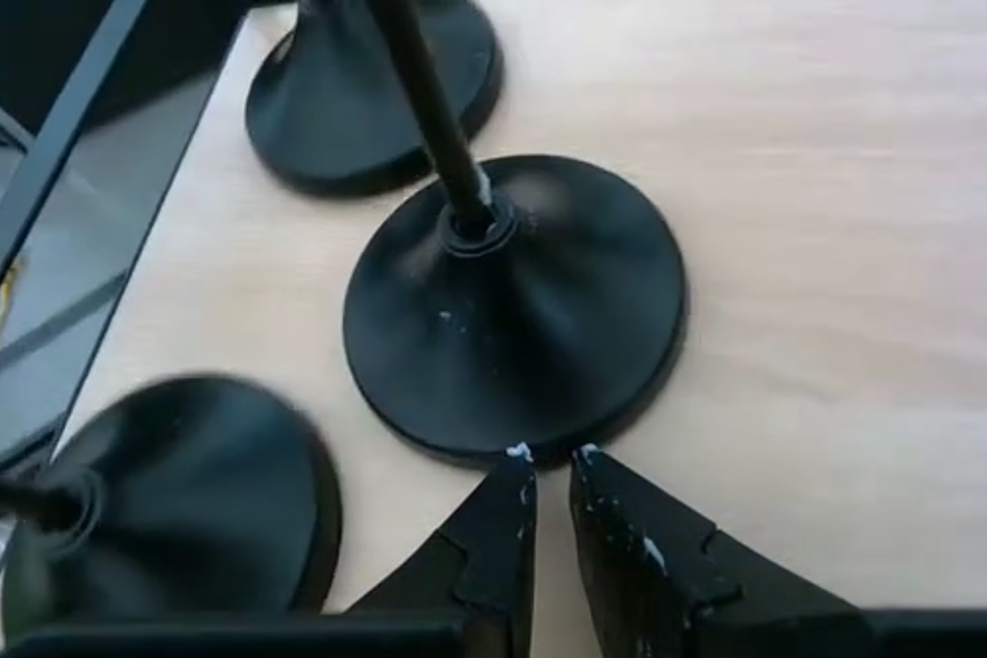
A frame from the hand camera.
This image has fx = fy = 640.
The approach-axis offset between the TCP and the candle stick holders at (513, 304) is 24 millimetres.
The end effector points straight at the candle stick holders after shifting 5 millimetres to the left and 23 millimetres up.
